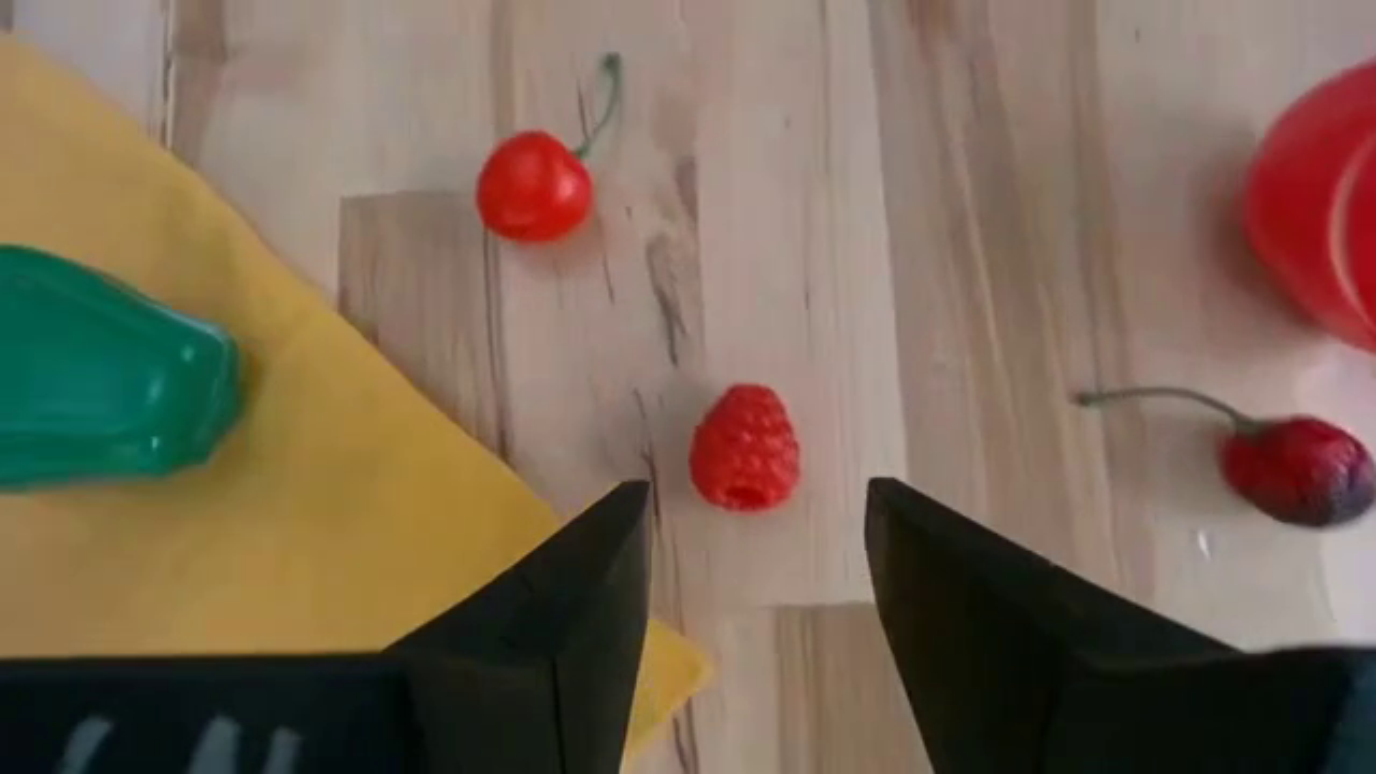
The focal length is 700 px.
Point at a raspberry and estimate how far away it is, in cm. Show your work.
Location: (744, 448)
Opposite edges: (744, 383), (744, 512)
Size in the image = 512 - 383 = 129 px
Actual size: about 2.7 cm
Depth = focal length * actual size / size in the image = 700 * 2.7 / 129 = 14.7 cm
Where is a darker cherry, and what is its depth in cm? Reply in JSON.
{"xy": [1297, 467], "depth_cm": 13.8}
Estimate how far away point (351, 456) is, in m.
0.146
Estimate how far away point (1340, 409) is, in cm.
15.6
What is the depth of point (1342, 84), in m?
0.139
